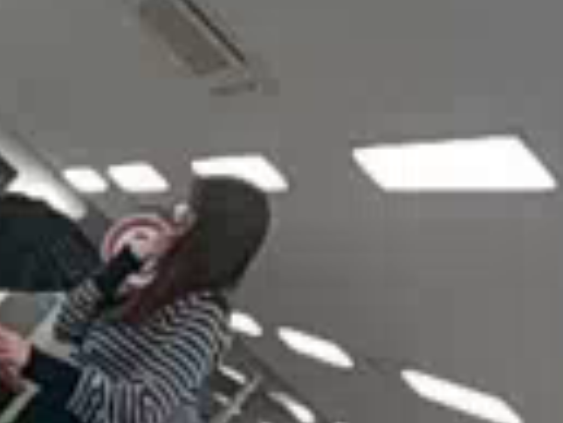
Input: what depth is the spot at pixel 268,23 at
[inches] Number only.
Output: 158.1
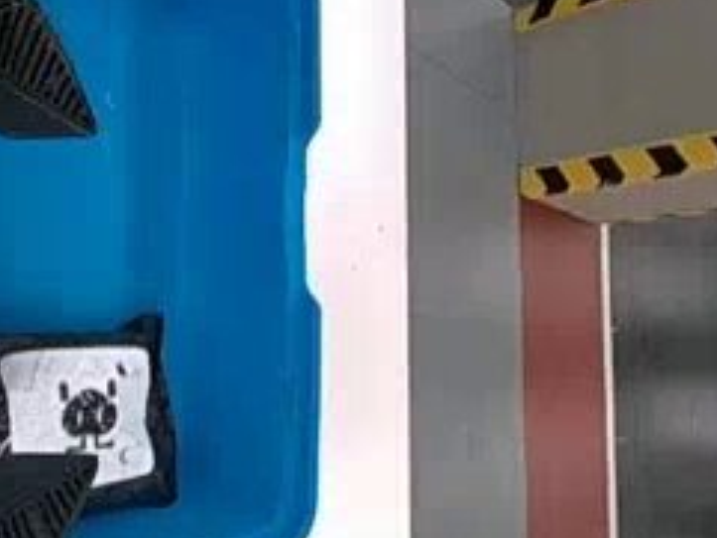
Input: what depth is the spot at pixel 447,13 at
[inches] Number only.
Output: 83.6
